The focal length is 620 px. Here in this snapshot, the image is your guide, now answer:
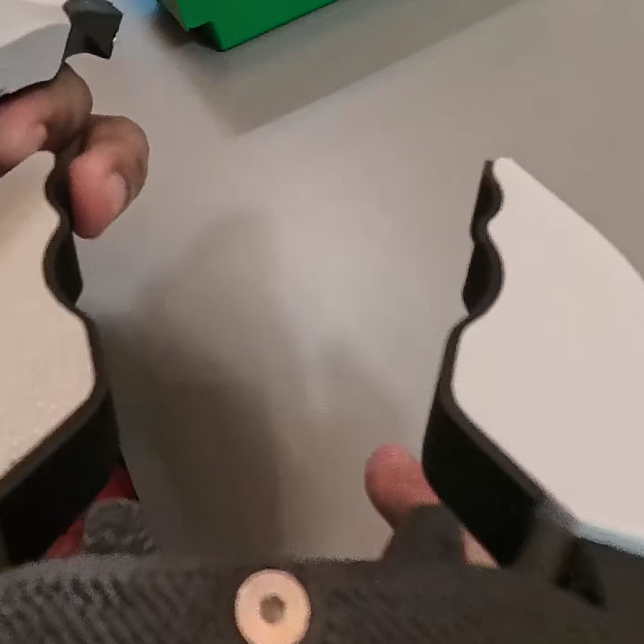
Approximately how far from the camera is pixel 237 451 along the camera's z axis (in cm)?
21.8

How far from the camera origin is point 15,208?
10.0 cm

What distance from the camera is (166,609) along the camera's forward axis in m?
0.056

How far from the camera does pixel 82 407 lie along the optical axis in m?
0.073

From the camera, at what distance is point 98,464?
3.08 inches

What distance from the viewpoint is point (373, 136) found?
295mm

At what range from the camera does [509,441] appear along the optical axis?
7.5 cm

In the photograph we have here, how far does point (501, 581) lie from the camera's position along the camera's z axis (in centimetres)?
6.0
